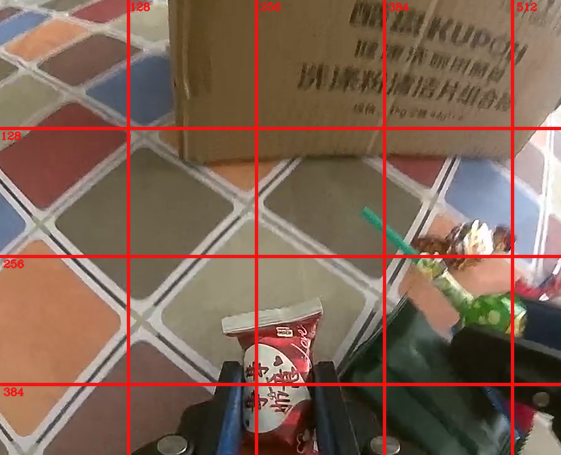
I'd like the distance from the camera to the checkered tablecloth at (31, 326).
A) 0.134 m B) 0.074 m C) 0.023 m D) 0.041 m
A) 0.134 m

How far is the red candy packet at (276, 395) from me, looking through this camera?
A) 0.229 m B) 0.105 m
B) 0.105 m

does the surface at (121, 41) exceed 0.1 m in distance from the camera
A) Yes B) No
A) Yes

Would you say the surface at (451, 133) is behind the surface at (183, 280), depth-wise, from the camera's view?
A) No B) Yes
B) Yes

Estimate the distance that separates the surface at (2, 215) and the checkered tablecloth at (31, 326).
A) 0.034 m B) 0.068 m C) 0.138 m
B) 0.068 m

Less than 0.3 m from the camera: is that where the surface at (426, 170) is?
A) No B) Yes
B) Yes

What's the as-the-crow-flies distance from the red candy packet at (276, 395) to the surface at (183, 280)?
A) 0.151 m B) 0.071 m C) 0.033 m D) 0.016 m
B) 0.071 m

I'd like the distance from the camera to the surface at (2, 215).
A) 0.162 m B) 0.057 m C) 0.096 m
A) 0.162 m

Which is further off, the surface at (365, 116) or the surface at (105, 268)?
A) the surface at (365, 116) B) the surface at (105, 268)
A) the surface at (365, 116)

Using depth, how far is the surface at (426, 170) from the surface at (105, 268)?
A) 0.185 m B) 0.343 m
A) 0.185 m

